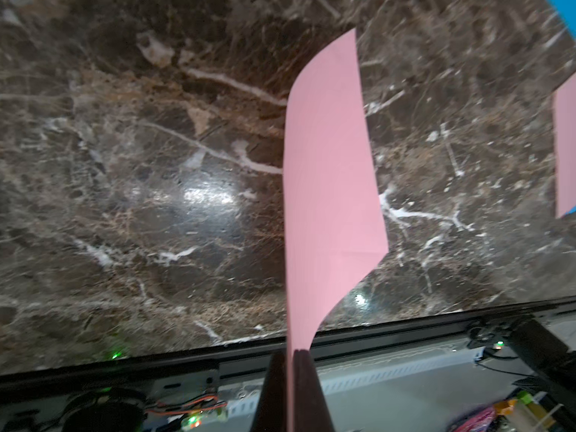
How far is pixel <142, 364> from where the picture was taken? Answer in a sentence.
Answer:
The camera is separated from pixel <142, 364> by 23.3 cm.
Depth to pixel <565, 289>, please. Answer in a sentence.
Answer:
In camera coordinates, pixel <565, 289> has a depth of 44.9 cm.
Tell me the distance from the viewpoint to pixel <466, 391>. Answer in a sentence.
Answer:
The z-distance from the camera to pixel <466, 391> is 56.0 cm.
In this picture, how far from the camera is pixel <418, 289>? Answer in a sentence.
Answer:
The camera's distance to pixel <418, 289> comes out to 31.1 cm.
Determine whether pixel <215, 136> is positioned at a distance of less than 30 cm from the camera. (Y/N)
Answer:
Y
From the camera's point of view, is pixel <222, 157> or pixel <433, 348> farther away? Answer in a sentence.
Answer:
Depth comparison of pixel <433, 348> and pixel <222, 157>: the farther is pixel <433, 348>.
